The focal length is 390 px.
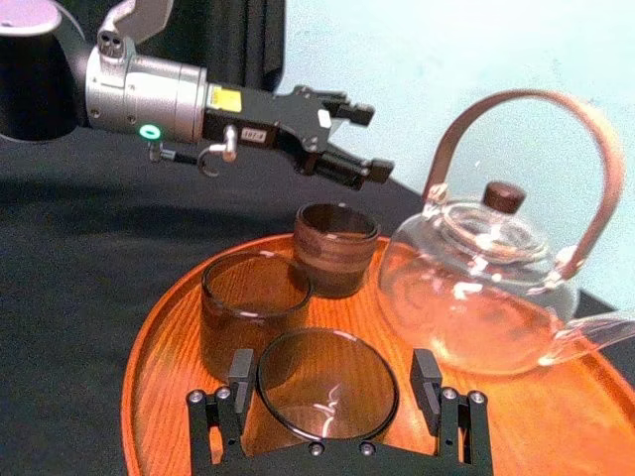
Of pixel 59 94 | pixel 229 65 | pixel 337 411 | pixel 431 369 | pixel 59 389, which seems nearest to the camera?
pixel 431 369

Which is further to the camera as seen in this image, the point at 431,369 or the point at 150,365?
the point at 150,365

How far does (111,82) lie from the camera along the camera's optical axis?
26.4 cm

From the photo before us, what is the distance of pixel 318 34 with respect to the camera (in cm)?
79.9

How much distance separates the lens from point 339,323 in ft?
1.007

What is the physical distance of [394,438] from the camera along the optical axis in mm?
225

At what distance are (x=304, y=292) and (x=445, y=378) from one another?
0.392 ft

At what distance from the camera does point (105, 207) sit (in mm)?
414

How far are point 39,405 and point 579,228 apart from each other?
1.653 ft

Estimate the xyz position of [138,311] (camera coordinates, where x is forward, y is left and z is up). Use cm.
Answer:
(28.4, 13.2, -5.0)

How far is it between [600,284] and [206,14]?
36.03 inches

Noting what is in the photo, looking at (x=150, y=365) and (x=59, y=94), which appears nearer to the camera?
(x=150, y=365)

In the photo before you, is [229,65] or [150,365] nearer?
[150,365]

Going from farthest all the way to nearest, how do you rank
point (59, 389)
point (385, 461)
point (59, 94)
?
point (59, 94)
point (59, 389)
point (385, 461)

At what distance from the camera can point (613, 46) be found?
0.385 m

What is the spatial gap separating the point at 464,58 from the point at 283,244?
375 mm

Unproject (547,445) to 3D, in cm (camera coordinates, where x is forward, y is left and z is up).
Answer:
(23.6, -13.9, -12.3)

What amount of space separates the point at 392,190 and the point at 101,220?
1.314ft

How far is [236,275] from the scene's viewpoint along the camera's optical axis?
0.260 m

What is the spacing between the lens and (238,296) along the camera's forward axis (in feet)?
0.869

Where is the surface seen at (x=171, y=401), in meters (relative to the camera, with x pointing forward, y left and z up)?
(0.219, 0.084, -0.089)

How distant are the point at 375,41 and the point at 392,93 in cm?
10.2

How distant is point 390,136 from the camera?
2.181ft
